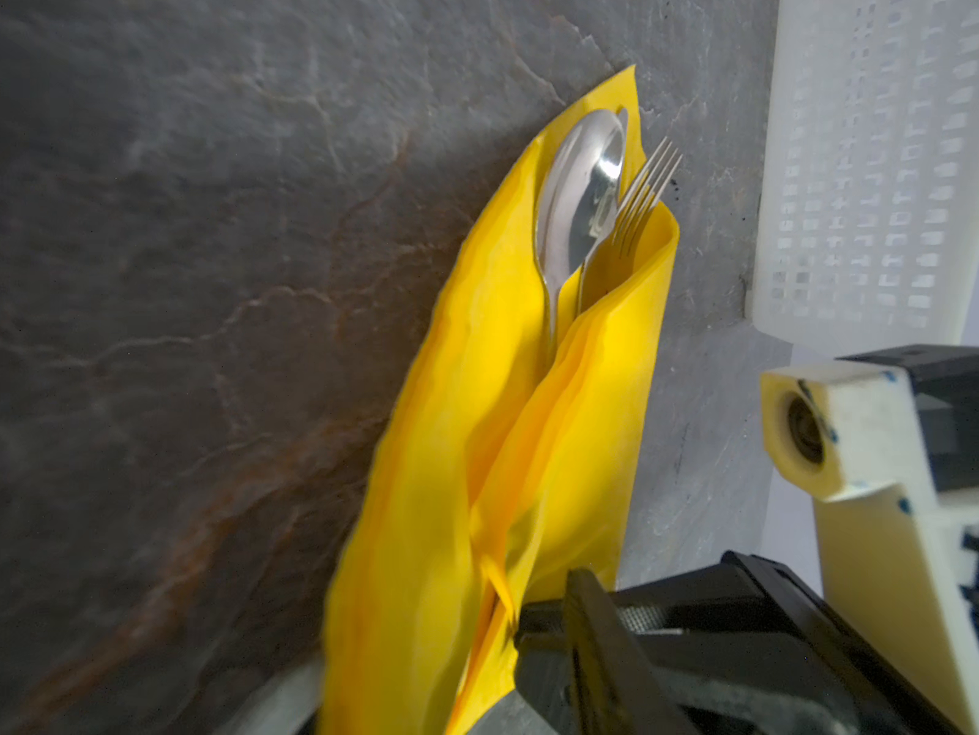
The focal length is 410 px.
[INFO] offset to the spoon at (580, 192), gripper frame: 27 millimetres to the right, 76 millimetres up, 58 millimetres forward
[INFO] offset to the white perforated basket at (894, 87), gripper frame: 223 millimetres to the right, 112 millimetres up, 196 millimetres forward
